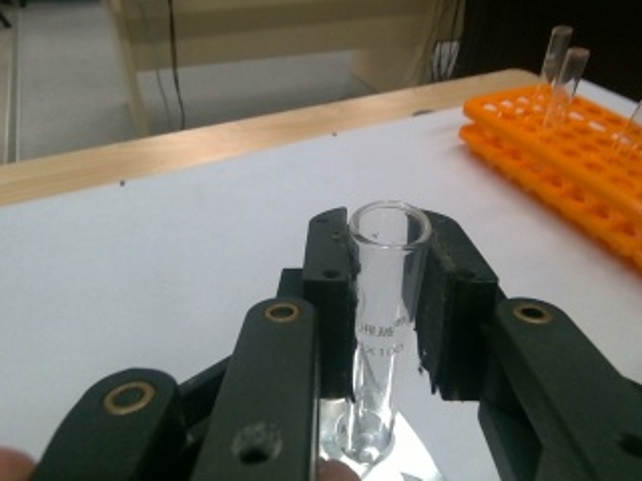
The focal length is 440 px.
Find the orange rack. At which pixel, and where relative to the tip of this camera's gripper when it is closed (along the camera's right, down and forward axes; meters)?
(630, 189), offset (0.205, -0.042, 0.186)

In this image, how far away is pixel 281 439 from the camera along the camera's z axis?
5.0cm

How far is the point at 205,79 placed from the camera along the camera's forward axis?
6.906 feet

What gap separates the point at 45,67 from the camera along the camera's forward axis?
2.262m

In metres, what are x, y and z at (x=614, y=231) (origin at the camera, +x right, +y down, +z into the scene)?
(0.213, -0.007, 0.307)

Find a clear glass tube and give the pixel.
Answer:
[382,321]

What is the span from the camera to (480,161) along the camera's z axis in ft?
1.345

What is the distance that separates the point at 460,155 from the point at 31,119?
78.95 inches

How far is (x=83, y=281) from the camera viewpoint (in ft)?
0.898

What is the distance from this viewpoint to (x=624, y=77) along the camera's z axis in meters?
1.061

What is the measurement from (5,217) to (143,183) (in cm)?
9.7

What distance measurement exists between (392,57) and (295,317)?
2.045m

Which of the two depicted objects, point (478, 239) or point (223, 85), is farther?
point (223, 85)

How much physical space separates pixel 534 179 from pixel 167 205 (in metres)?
0.295

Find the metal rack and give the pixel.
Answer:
[412, 455]

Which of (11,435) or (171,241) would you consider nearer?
(11,435)

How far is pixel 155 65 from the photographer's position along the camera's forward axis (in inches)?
54.79

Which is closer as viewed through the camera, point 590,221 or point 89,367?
point 89,367

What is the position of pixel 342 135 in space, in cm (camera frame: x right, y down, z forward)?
(2.1, -10.5, 43.2)

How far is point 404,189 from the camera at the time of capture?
0.367 metres
